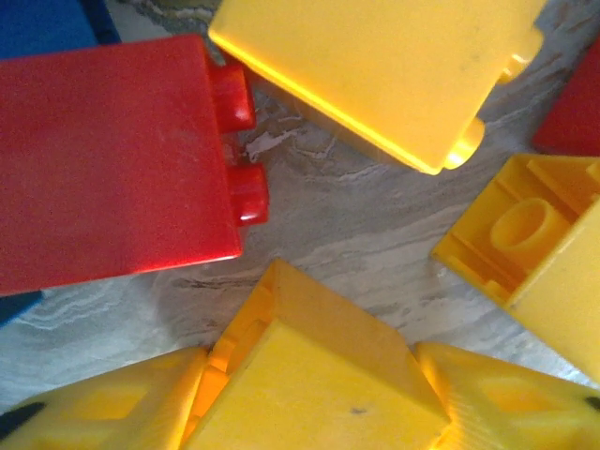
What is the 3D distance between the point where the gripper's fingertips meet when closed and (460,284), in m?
0.044

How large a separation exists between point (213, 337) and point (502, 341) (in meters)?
0.077

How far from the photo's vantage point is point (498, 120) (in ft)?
0.281

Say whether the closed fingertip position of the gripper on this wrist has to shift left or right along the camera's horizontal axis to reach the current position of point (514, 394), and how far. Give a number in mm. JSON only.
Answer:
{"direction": "right", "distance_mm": 38}

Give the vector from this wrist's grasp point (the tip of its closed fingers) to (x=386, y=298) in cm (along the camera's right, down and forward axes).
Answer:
(2.0, -1.6, 0.1)

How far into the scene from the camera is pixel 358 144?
0.077m

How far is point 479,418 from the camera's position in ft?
0.186

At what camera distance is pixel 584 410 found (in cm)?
5.8

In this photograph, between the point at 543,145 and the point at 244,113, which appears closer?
the point at 244,113

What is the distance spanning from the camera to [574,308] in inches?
2.42

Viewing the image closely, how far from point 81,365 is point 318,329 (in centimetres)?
6.5

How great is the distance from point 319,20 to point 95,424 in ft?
0.226

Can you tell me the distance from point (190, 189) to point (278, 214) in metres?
0.035

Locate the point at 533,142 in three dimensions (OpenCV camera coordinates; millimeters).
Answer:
(53, -19, 84)

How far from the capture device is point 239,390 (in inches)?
2.53

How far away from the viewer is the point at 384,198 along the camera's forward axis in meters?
0.088

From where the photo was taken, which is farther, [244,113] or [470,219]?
[470,219]

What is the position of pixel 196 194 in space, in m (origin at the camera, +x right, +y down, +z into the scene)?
(-0.016, -0.004, 0.053)

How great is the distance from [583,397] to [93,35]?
0.104 metres

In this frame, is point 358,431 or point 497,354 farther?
point 497,354

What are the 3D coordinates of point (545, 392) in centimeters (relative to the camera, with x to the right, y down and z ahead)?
(4.2, 2.9, 6.4)

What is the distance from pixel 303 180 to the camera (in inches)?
3.35

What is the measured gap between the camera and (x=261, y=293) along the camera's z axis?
8.4 cm
